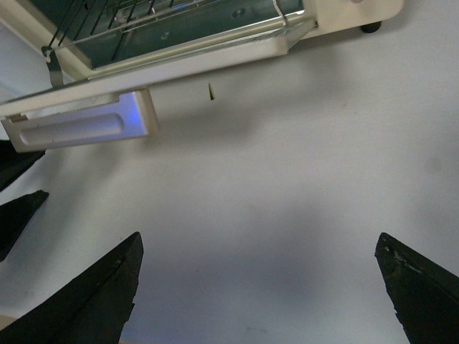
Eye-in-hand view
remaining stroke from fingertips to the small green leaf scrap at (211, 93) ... 0.236 m
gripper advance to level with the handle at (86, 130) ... 0.116 m
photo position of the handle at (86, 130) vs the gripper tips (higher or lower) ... higher
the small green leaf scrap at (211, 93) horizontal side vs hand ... left
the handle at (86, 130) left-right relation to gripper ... left
